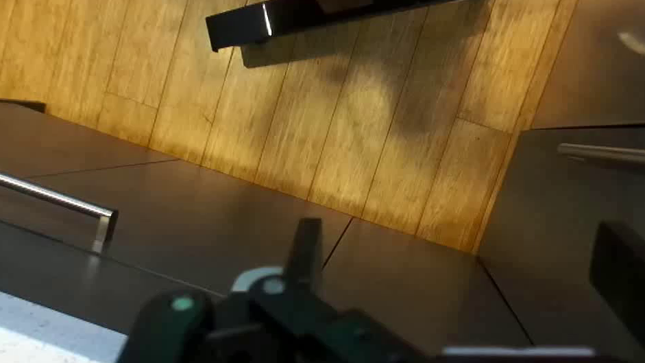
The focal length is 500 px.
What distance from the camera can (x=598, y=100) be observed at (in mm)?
684

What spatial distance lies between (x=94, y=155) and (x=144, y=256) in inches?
19.76

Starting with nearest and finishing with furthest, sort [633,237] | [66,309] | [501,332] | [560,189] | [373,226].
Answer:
[633,237]
[66,309]
[501,332]
[560,189]
[373,226]

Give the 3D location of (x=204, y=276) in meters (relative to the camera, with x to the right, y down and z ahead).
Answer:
(-0.124, 0.101, 0.545)

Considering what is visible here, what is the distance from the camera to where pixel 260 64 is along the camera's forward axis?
1200 mm

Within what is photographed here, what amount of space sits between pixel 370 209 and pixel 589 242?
0.671m

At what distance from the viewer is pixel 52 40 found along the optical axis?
49.99 inches

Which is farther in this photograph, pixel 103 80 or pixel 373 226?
pixel 103 80

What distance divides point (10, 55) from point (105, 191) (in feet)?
2.492

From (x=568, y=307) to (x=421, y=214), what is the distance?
2.085 ft

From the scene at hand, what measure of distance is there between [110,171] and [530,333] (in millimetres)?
715

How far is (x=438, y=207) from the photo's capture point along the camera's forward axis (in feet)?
3.798

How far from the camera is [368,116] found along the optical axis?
1169 millimetres

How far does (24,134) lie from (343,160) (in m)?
0.631

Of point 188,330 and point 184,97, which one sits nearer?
point 188,330

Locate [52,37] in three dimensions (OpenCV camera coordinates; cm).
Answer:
(-64.5, -34.6, 126.9)

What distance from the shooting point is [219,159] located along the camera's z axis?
4.046ft

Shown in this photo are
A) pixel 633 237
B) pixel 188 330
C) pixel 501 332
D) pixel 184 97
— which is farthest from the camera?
pixel 184 97

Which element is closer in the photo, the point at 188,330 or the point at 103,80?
the point at 188,330

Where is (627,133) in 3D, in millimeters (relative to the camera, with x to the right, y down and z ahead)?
(342, -54, 540)

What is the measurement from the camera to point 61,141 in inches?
39.32

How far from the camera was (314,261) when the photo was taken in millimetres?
131

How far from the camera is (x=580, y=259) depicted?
549mm
